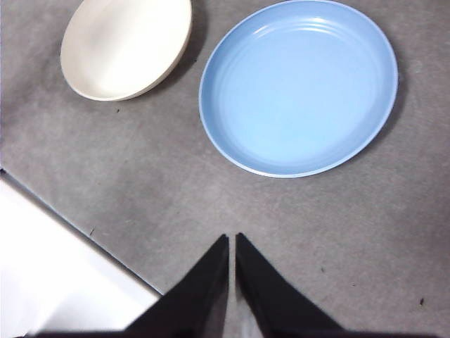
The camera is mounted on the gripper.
**Question:** How should I move, left or right, to get my gripper in line with the blue plate near column 298, row 86? Tell me briefly.
**Answer:** Right, I think.

**Question:** I need the approach-axis distance from the fingertips to the blue plate near column 298, row 86. In millimetres, please. Roughly is fine. Tell me briefly.
**Answer:** Looks like 248 millimetres.

